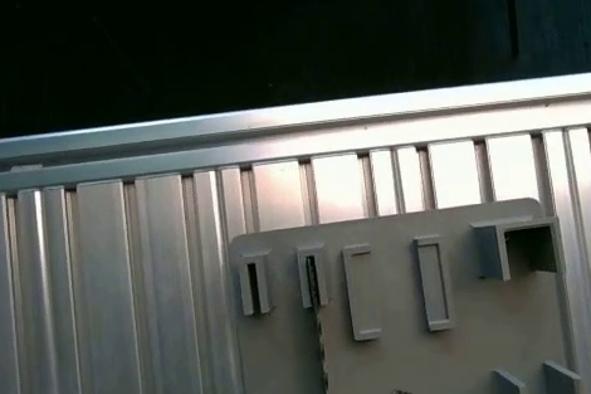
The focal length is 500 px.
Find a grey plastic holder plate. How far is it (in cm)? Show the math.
Location: (413, 320)
Edge pixels: (244, 373), (566, 339)
Size in pixels = sqrt((566 - 244)^2 + (373 - 339)^2) = 324 px
Actual size: about 21.2 cm
Depth = focal length * actual size / size in pixels = 500 * 21.2 / 324 = 32.7 cm
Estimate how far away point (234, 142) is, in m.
0.34
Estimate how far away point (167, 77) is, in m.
1.16
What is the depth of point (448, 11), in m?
1.18
